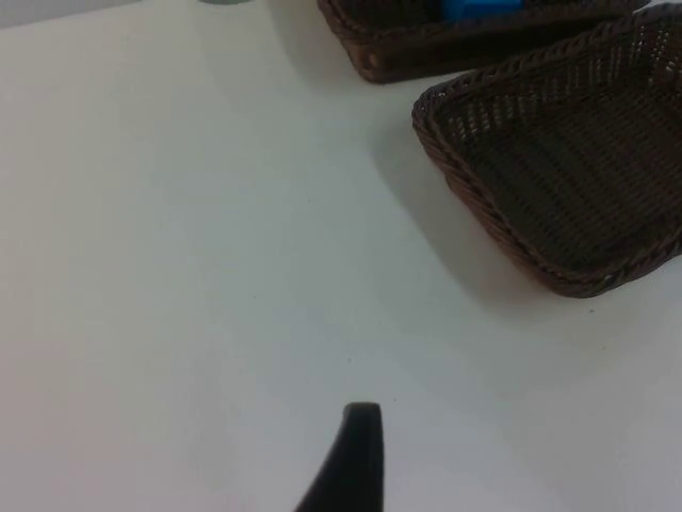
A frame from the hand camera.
[INFO] dist the surface at (409, 33) to the surface at (270, 176) (cm): 15.3
[INFO] distance between the surface at (550, 330) and the surface at (533, 57) (cm): 21.3
[INFO] the surface at (588, 184) distance from the surface at (340, 479) (cm): 47.1
[INFO] estimated depth of the surface at (550, 330) (cm): 45.7
[INFO] the surface at (340, 479) distance from viewpoint (cm): 8.9
[INFO] measured depth of the surface at (270, 176) (cm): 51.1
[INFO] estimated depth of the surface at (498, 109) (cm): 51.3
